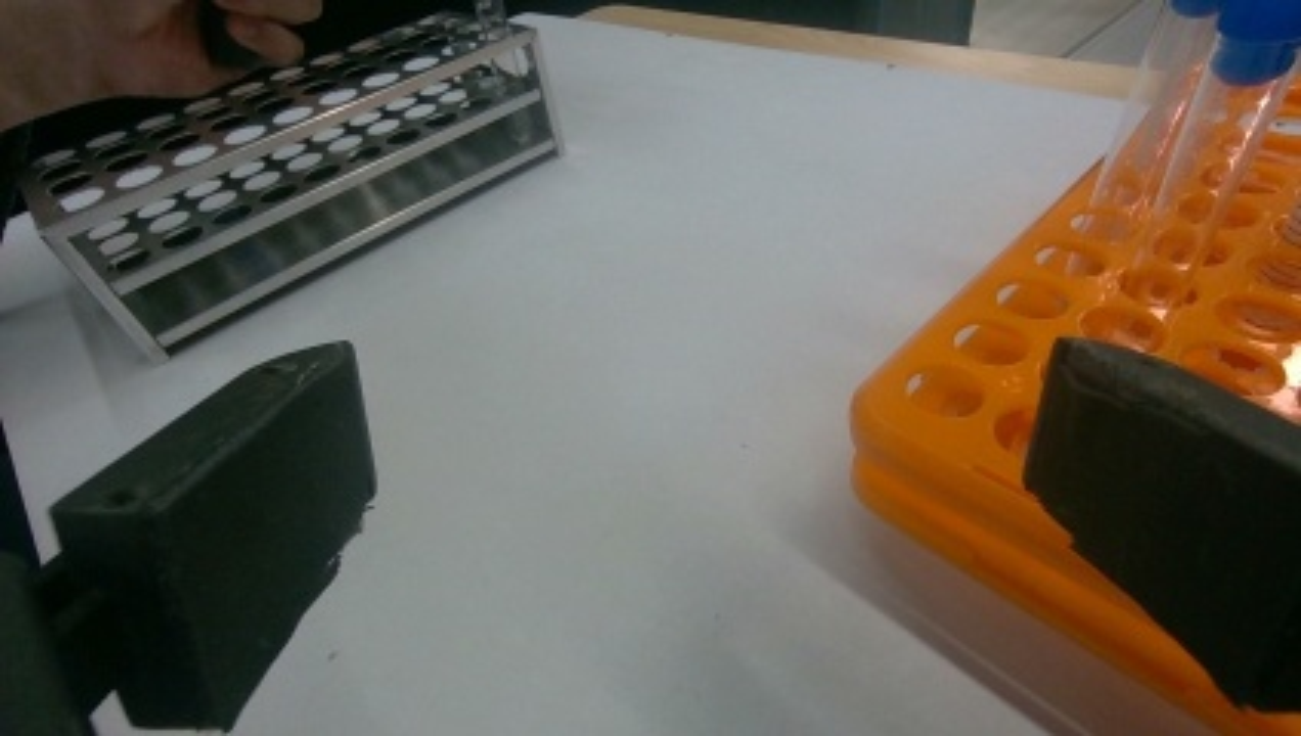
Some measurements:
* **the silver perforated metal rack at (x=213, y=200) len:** 24 cm
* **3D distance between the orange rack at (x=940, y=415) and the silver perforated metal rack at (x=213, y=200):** 34 cm
